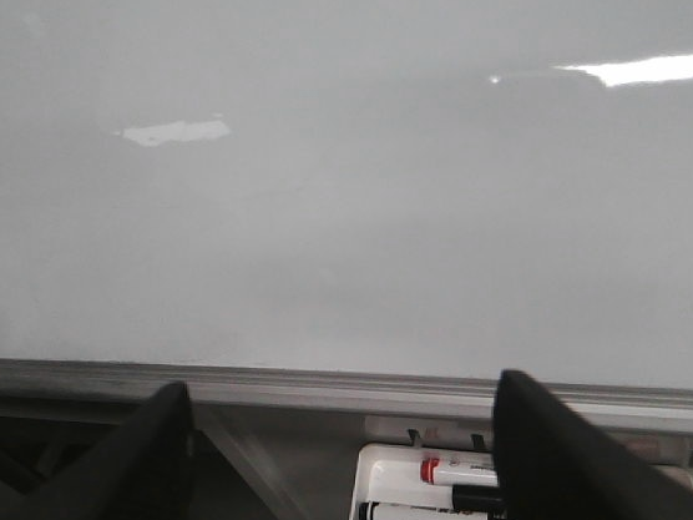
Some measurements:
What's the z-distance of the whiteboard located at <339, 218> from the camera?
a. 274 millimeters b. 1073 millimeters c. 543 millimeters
a.

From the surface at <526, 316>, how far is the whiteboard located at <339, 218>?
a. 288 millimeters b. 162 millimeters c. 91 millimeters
c.

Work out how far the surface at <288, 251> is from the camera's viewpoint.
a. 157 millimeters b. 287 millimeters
b.

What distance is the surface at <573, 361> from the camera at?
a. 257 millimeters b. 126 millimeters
a.

